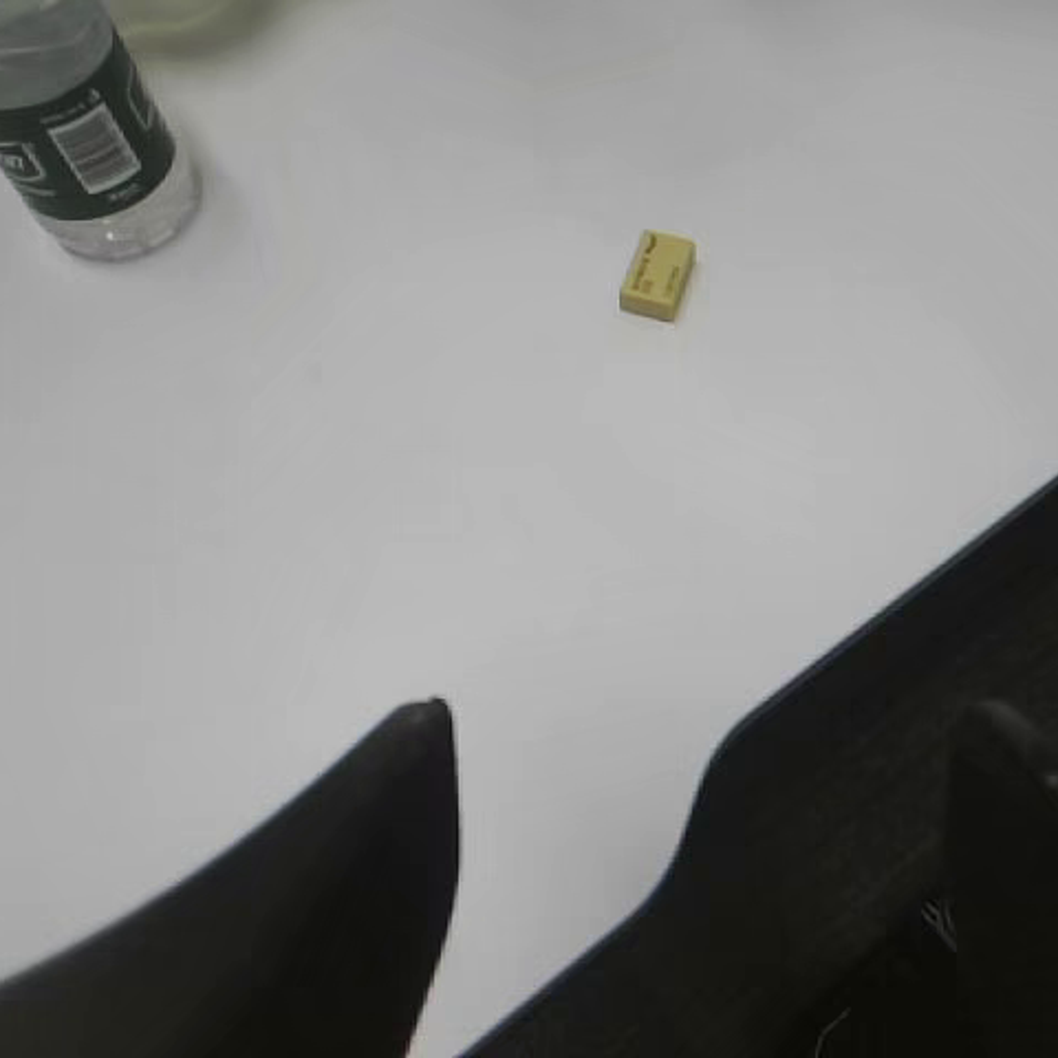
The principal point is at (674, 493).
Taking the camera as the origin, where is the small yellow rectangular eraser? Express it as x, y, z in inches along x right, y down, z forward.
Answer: [-0.3, -3.1, 15.7]
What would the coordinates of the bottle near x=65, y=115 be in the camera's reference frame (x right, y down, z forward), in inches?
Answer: [-7.6, -4.7, 13.6]
